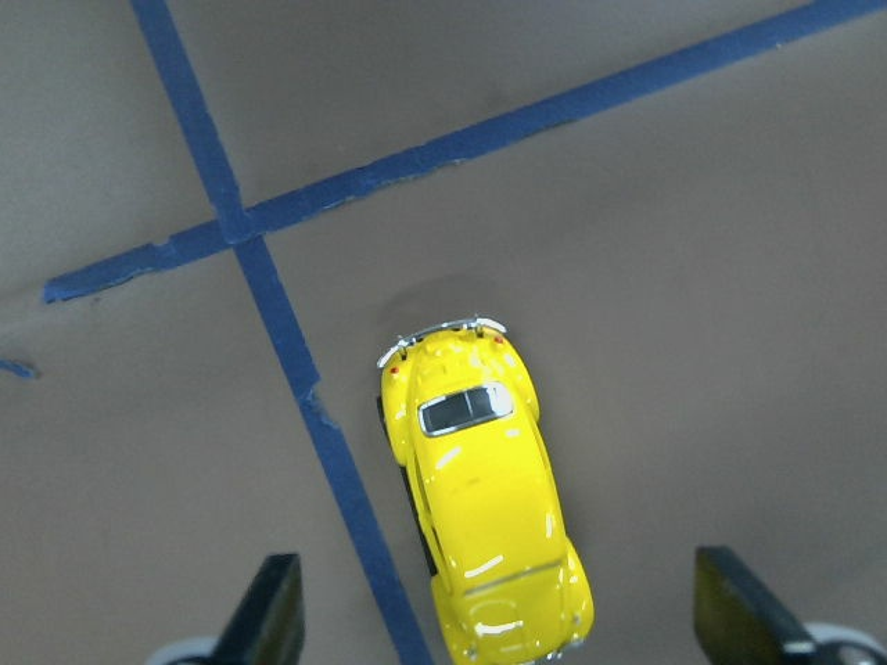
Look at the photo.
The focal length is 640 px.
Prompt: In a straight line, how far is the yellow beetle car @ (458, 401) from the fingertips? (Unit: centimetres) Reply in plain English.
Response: The yellow beetle car lies roughly 4.7 cm from the fingertips.

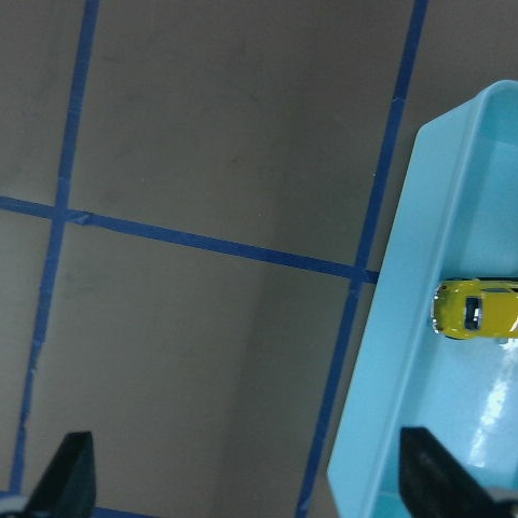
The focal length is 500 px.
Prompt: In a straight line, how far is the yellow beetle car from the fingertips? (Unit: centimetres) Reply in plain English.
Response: The yellow beetle car lies roughly 28.1 cm from the fingertips.

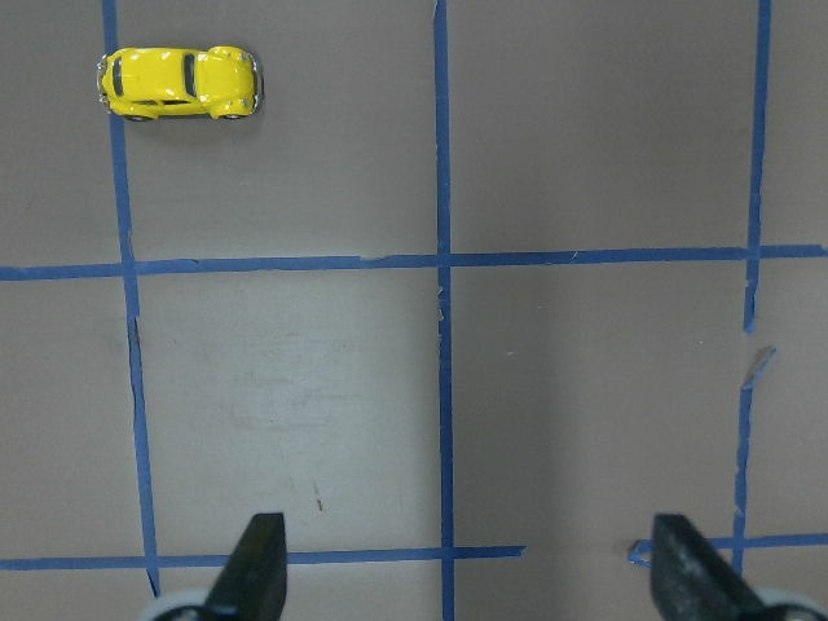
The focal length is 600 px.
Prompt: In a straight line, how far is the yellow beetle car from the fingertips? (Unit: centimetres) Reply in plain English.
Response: The yellow beetle car lies roughly 38.9 cm from the fingertips.

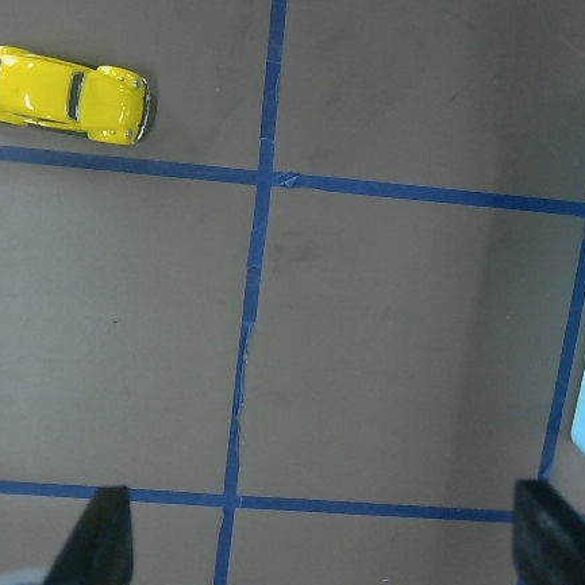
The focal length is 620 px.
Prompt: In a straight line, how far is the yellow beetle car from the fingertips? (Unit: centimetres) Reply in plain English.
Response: The yellow beetle car lies roughly 32.5 cm from the fingertips.

